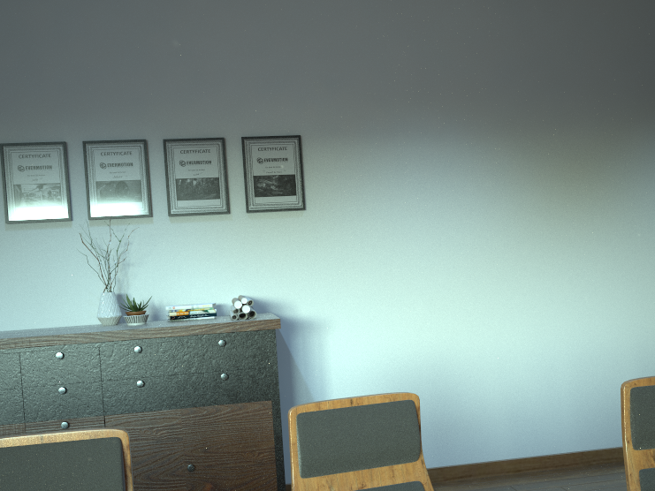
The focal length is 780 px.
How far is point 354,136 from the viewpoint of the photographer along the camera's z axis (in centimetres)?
521

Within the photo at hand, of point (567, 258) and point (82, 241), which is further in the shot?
point (567, 258)

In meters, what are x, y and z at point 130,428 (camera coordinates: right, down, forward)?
(-1.06, 0.99, 4.23)

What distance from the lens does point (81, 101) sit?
498cm

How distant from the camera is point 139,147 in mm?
4992

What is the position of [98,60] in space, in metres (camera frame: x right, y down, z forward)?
(-1.42, -1.14, 5.00)

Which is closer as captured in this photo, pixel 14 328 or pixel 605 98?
pixel 14 328

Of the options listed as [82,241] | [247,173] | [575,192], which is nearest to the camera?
[82,241]

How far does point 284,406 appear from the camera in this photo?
5.08 m

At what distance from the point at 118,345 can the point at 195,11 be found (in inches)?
87.1

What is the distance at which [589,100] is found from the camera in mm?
5462

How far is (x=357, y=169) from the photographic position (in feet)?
17.1

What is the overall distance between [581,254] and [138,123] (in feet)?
10.2

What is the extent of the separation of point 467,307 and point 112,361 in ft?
7.75

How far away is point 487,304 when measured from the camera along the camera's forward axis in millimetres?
5303

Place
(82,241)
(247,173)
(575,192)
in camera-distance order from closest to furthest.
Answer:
(82,241)
(247,173)
(575,192)

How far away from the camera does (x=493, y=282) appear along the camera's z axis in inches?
209

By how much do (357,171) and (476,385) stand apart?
1.66 m

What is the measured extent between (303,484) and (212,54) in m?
3.55

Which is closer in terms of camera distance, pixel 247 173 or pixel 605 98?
pixel 247 173

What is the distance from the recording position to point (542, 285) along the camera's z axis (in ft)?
17.6

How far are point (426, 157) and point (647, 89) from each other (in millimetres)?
1699

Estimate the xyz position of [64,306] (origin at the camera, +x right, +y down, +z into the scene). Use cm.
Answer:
(-163, 38, 491)
